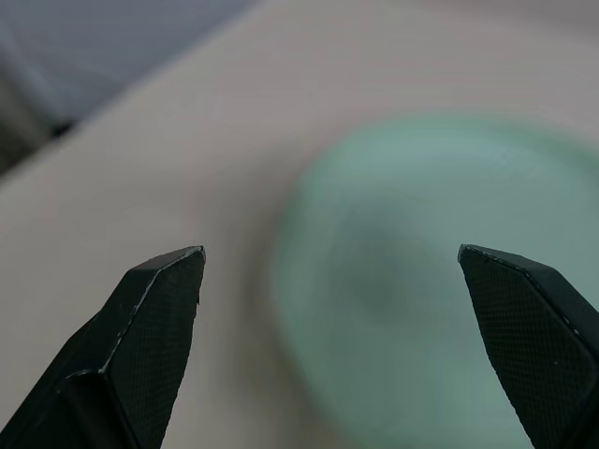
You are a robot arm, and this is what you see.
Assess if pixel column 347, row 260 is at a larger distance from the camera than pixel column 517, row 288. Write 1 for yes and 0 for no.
1
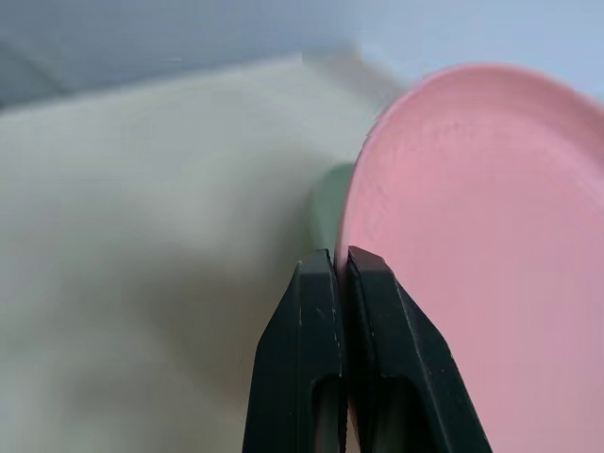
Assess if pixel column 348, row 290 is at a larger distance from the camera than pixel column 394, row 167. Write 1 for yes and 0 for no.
0
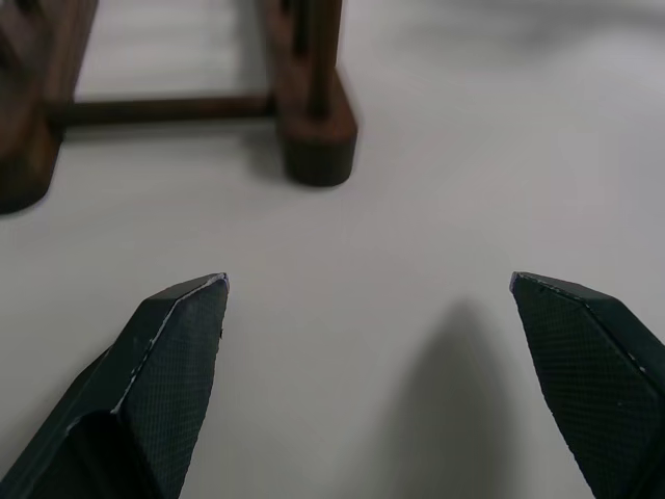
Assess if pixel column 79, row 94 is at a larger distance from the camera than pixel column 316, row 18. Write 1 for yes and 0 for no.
1
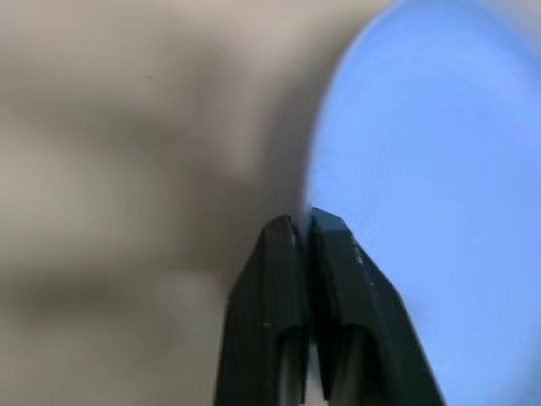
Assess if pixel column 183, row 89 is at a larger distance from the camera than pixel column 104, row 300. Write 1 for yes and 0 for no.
1
